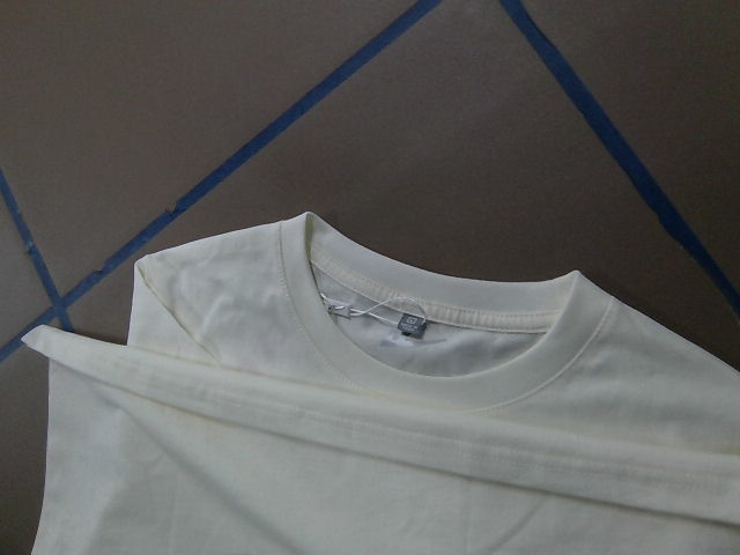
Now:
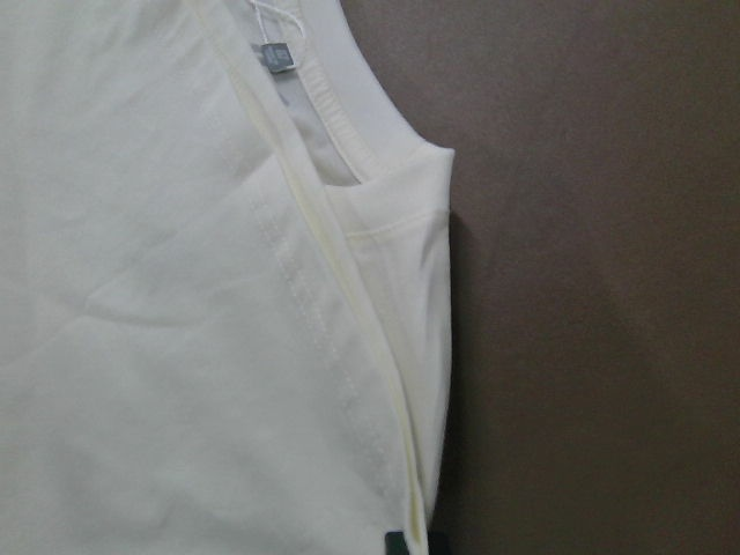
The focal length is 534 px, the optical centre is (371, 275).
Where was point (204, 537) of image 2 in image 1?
out of view
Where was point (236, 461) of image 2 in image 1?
out of view
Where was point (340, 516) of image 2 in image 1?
out of view
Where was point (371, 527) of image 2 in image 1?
out of view
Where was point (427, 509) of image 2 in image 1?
out of view
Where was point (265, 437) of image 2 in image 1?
out of view
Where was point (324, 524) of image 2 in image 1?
out of view
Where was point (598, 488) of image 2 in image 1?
out of view
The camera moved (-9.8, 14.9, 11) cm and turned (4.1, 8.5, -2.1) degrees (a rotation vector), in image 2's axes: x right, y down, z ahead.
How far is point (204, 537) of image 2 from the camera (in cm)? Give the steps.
Same point in image 1: out of view, so can't triangulate
Depth ≈ 20.3 cm
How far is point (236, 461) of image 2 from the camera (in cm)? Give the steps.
Same point in image 1: out of view, so can't triangulate
Depth ≈ 20.5 cm
